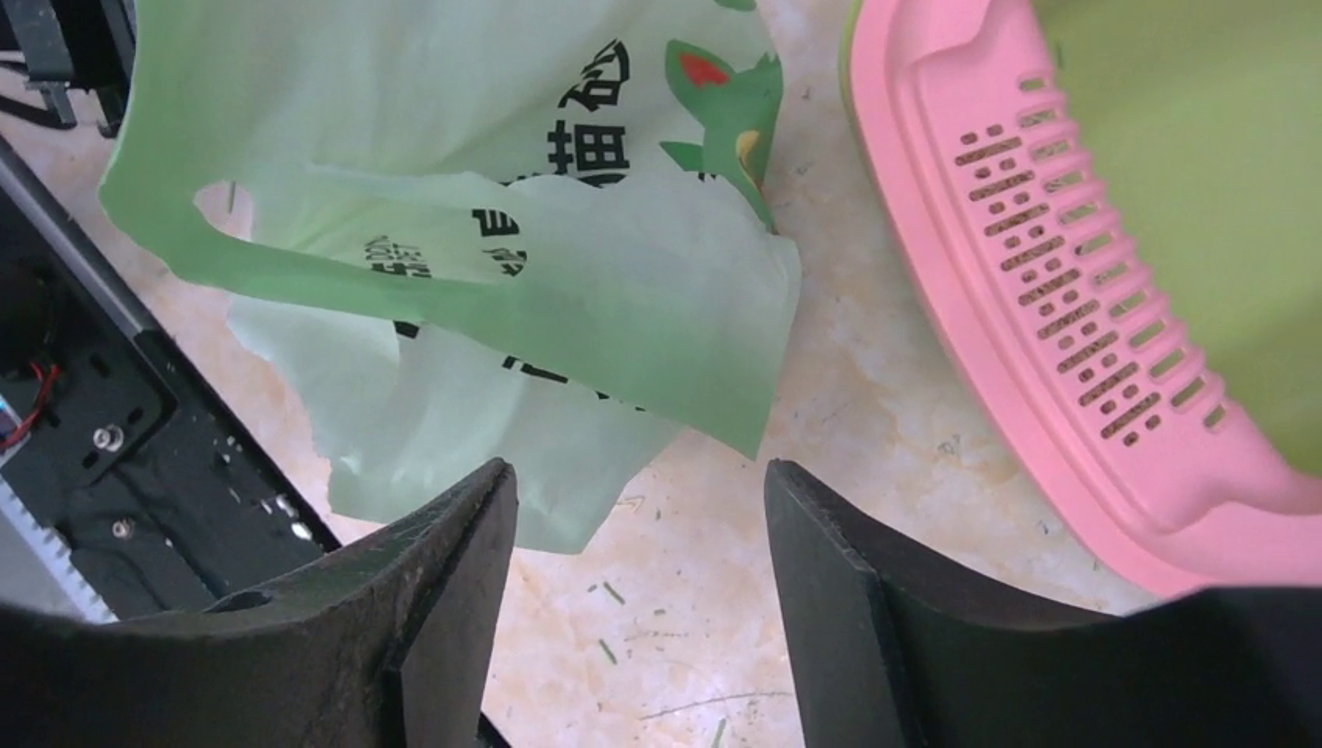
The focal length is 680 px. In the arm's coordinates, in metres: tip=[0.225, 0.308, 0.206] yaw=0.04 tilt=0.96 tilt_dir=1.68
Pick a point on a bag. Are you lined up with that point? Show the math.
Bag: pixel (392, 84)
Spot straight below the gripper: (688, 452)
Error right in the picture ≈ -0.065 m
Error up in the picture ≈ 0.095 m
Picture right, in the arm's axes = (cos(yaw), sin(yaw)) = (cos(0.04), sin(0.04)) = (0.999, 0.040)
Picture up, in the arm's axes = (-sin(yaw), cos(yaw)) = (-0.040, 0.999)
Move = error right × picture right + error up × picture up = -0.065 × (0.999, 0.040) + 0.095 × (-0.040, 0.999) = (-0.069, 0.092) m
Goal = tip + move = (0.225, 0.308) + (-0.069, 0.092) = (0.156, 0.400) m
Length of the move = √((-0.069)² + 0.092²) = 0.115 m
Lined up (within 0.02 m)? 0.115 ≥ 0.02, so no
